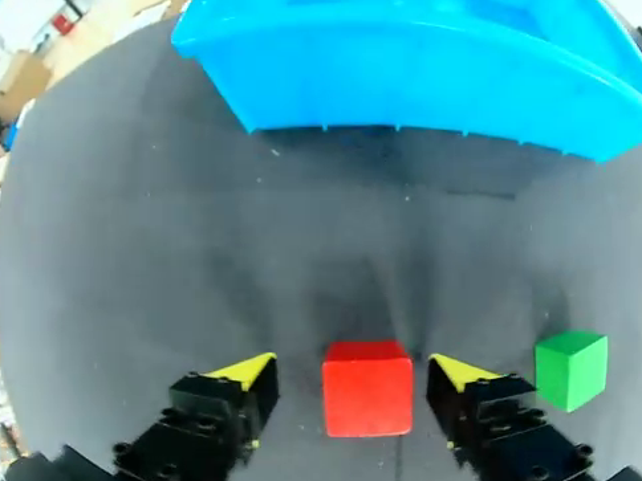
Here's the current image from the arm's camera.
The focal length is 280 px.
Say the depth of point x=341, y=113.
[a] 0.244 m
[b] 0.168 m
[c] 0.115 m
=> c
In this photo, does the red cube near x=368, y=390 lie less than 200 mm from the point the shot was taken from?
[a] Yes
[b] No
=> a
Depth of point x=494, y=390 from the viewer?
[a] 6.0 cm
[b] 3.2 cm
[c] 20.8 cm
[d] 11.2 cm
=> a
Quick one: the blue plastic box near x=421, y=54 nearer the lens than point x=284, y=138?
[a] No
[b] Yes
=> b
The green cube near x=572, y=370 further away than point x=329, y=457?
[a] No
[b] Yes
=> a
